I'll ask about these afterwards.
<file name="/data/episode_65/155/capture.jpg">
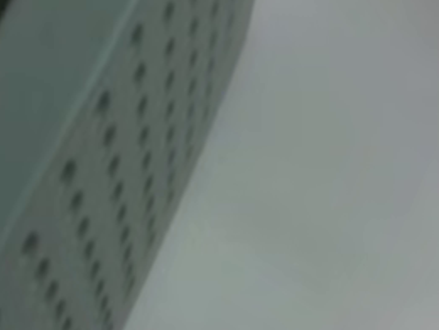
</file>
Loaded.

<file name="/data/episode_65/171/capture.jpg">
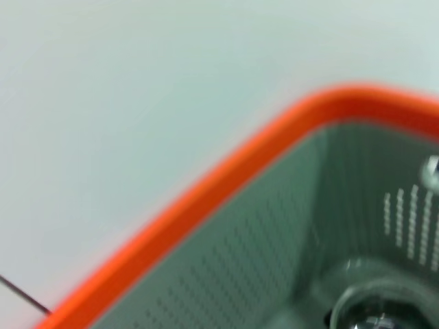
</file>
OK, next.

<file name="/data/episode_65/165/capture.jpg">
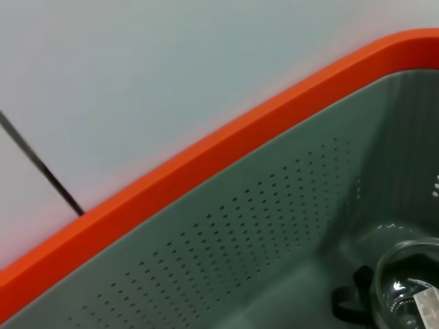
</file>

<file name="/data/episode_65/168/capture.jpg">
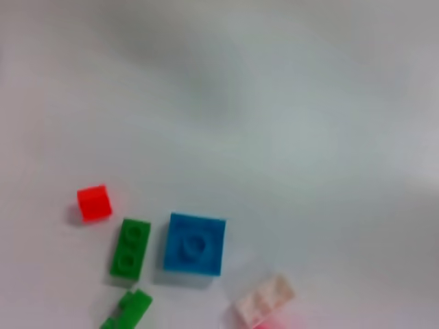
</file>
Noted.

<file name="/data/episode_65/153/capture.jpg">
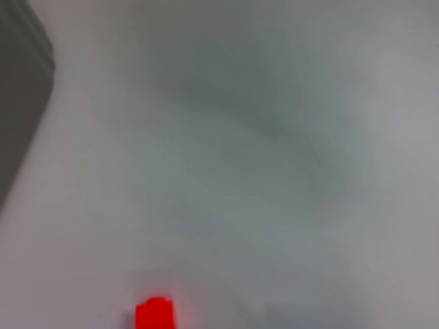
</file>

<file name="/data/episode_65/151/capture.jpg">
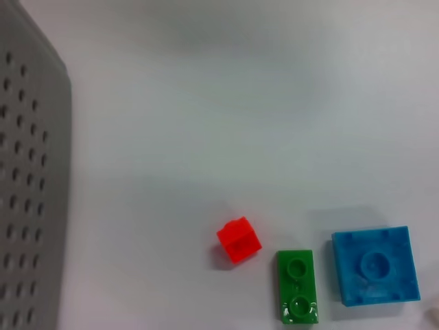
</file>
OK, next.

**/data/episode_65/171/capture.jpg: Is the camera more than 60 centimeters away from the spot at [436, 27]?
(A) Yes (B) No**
B

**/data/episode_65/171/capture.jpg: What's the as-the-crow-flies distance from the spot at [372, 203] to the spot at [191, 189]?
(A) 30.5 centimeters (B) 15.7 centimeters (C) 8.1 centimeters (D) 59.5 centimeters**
B

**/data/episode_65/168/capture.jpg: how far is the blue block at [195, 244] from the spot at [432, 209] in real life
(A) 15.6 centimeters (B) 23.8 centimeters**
A

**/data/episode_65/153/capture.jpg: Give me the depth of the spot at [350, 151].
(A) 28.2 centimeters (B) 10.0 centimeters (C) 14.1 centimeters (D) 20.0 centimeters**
D

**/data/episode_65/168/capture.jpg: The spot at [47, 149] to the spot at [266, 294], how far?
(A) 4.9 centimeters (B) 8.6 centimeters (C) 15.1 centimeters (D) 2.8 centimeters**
C

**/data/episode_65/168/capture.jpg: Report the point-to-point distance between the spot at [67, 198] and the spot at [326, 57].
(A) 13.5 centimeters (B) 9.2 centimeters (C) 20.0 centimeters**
C

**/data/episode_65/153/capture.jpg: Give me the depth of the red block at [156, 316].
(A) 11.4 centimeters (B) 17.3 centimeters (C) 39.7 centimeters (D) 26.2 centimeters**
B

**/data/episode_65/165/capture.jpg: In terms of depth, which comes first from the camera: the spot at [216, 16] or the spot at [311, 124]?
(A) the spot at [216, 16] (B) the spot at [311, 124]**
A

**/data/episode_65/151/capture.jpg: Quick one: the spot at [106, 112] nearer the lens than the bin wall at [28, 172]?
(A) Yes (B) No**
B

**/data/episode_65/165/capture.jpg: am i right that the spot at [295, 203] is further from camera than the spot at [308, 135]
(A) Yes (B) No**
A

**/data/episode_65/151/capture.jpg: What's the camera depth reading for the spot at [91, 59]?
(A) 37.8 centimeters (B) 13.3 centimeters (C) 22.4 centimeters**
C

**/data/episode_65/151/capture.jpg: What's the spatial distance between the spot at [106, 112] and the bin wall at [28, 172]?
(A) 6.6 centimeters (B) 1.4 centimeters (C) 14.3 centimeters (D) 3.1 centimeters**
A

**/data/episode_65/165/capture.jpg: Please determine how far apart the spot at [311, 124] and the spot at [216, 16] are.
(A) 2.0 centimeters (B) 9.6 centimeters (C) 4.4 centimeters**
B

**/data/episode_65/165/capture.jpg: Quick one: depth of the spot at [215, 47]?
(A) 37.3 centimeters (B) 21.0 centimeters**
B

